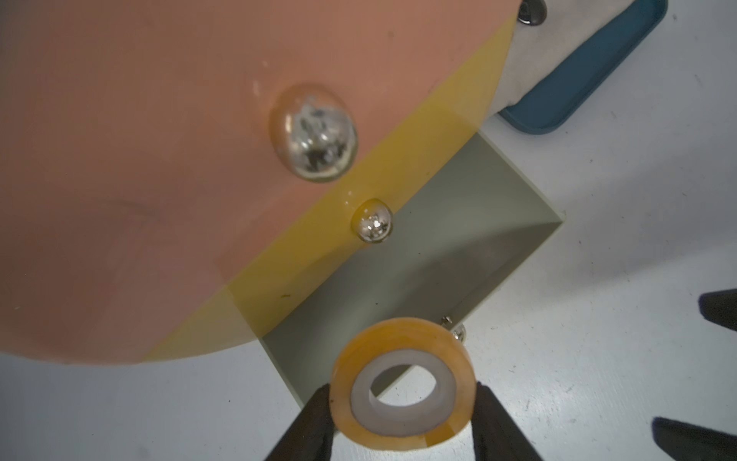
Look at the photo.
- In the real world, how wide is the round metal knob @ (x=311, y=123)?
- 1.9 centimeters
